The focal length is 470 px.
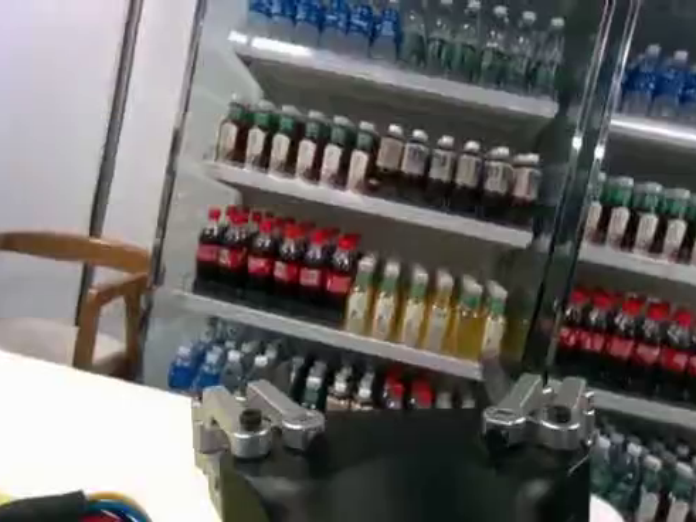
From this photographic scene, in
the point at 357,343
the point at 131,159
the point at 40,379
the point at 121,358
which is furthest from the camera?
the point at 131,159

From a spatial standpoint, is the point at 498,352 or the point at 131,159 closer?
the point at 498,352

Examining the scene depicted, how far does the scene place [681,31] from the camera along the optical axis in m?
1.184

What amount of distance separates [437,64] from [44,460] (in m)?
1.206

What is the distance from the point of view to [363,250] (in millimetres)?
1569

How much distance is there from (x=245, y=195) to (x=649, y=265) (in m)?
1.219

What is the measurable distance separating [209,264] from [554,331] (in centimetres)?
90.6

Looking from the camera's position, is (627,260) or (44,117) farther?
(44,117)

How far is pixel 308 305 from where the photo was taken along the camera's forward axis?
1290 millimetres

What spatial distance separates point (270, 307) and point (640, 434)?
1.108m

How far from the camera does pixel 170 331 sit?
1.315 m

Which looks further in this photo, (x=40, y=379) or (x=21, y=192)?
(x=21, y=192)

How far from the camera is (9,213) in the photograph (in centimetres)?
202.8

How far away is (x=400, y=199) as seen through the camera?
49.76 inches

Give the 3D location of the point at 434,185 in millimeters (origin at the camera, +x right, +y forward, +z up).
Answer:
(231, 1238, 200)

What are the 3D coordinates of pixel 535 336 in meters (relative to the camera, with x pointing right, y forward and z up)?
(0.448, 1.090, -0.181)

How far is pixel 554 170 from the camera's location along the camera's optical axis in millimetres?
1122

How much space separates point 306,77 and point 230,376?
2.854 feet

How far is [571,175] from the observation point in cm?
105.0

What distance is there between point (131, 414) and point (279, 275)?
0.805 meters

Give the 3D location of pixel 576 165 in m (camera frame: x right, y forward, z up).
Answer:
(0.528, 1.052, 0.221)

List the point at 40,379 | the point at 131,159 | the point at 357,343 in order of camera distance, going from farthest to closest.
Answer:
the point at 131,159, the point at 357,343, the point at 40,379

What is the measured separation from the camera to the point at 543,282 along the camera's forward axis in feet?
3.525
